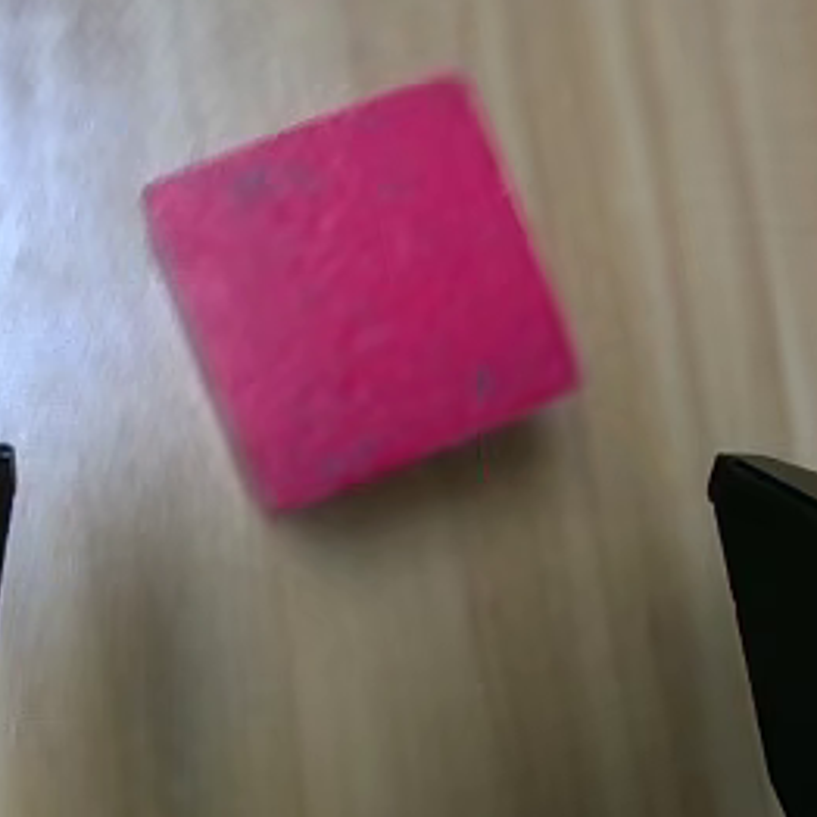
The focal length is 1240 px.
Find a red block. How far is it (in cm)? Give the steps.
Pixel: (363, 294)
Edge pixels: (296, 128), (426, 453)
Size in the image = √((426 − 296)² + (453 − 128)²) = 350 px
Real size ≈ 4.2 cm
Distance = focal length × real size / size in the image = 1240 × 4.2 / 350 = 14.9 cm
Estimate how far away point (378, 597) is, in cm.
18.0
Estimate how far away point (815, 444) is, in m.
0.186
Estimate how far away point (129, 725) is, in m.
0.176
